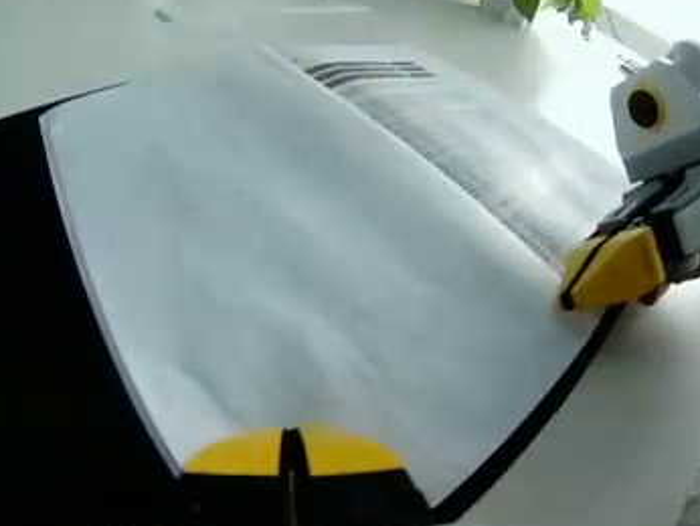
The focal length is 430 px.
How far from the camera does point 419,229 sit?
0.197 m

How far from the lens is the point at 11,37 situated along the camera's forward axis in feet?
1.019

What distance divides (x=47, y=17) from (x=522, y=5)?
802 mm

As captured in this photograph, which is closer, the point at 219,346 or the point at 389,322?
the point at 219,346

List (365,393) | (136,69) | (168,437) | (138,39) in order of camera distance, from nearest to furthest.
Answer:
(168,437)
(365,393)
(136,69)
(138,39)

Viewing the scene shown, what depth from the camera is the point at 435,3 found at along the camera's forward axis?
71.2 centimetres

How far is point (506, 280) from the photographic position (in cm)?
18.6

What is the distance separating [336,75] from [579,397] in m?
0.259

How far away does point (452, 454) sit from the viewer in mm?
130

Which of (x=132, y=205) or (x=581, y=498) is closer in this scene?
(x=581, y=498)

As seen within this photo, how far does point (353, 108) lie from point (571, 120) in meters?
0.273

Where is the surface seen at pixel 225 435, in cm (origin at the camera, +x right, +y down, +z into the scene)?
(-3.6, 5.3, 11.9)

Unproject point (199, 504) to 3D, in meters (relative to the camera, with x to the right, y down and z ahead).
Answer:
(-0.027, 0.047, 0.068)

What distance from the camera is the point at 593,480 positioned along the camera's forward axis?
0.432 feet

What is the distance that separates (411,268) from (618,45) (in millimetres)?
1734

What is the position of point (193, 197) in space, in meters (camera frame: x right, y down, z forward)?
(-0.072, -0.030, 0.187)

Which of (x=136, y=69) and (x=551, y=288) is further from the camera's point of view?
(x=136, y=69)

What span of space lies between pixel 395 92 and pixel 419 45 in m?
0.204

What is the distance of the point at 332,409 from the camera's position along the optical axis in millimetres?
133

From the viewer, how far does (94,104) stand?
0.754ft

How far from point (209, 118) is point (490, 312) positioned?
190 millimetres

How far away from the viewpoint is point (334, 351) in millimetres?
148

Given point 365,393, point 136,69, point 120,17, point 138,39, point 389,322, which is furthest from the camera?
point 120,17
